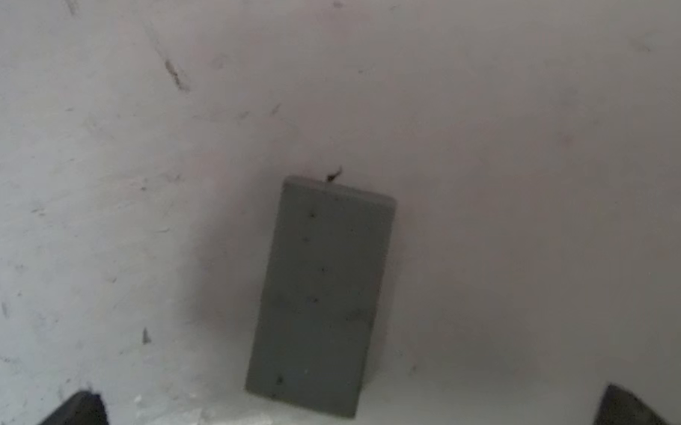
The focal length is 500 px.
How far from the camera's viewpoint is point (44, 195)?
0.123m

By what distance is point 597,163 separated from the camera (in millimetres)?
112

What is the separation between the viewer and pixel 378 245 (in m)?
0.112

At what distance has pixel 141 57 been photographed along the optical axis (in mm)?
116

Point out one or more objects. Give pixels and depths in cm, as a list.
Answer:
- grey eraser (318, 300): 11.4 cm

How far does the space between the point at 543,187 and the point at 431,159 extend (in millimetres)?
26

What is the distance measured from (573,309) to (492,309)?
0.059 feet

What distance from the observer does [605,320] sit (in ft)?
0.383

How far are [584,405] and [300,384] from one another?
0.209 ft

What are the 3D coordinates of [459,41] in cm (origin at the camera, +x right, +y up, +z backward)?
(2.7, 3.7, -11.0)

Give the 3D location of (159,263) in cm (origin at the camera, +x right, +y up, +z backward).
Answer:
(-4.3, -1.0, -12.4)

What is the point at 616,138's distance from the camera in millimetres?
110

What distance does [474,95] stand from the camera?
11.2 cm

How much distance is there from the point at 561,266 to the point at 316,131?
2.46 inches

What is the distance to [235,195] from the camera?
12.0 centimetres
